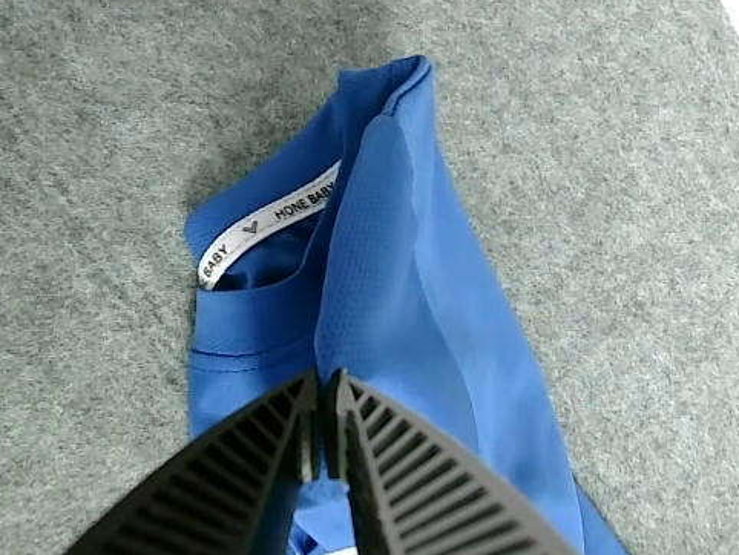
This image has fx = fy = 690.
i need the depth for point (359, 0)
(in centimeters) 27.3
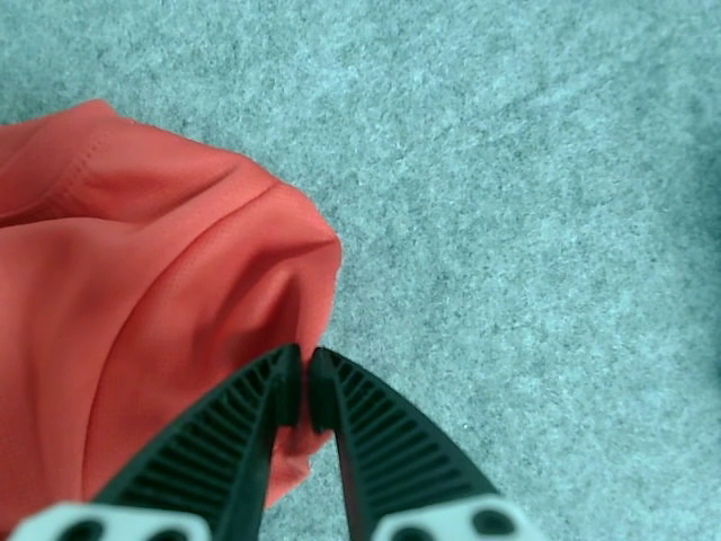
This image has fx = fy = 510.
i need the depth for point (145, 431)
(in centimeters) 14.4
